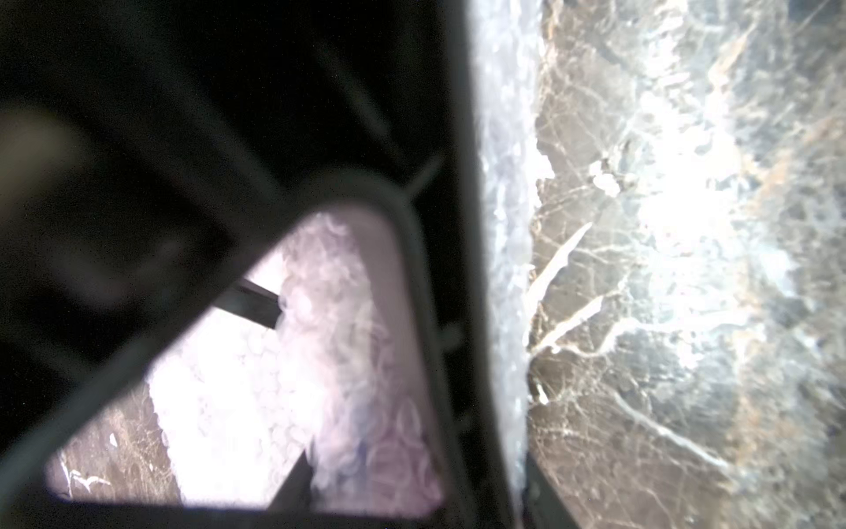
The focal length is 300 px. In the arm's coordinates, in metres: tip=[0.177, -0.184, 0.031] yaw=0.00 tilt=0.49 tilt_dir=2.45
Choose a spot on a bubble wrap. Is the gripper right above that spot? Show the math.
Bubble wrap: pixel (368, 452)
Where the gripper would land: (437, 390)
Offset right in the image ~ 0.005 m (measured parallel to the ground, though from here the point appears left of the landing spot)
Offset up in the image ~ 0.021 m (measured parallel to the ground, though from here the point appears below the landing spot)
Image right, in the arm's axes = (cos(yaw), sin(yaw)) = (cos(0.00), sin(0.00)) = (1.000, 0.000)
Image up, in the arm's axes = (-sin(yaw), cos(yaw)) = (0.000, 1.000)
Move = offset right * image right + offset up * image up = 0.005 * (1.000, 0.000) + 0.021 * (0.000, 1.000) = (0.005, 0.021) m
Goal = tip + move = (0.177, -0.184) + (0.005, 0.021) = (0.182, -0.163) m
Length of the move = sqrt(0.005**2 + 0.021**2) = 0.022 m
Lined up (within 0.02 m)? 0.022 >= 0.02, so no
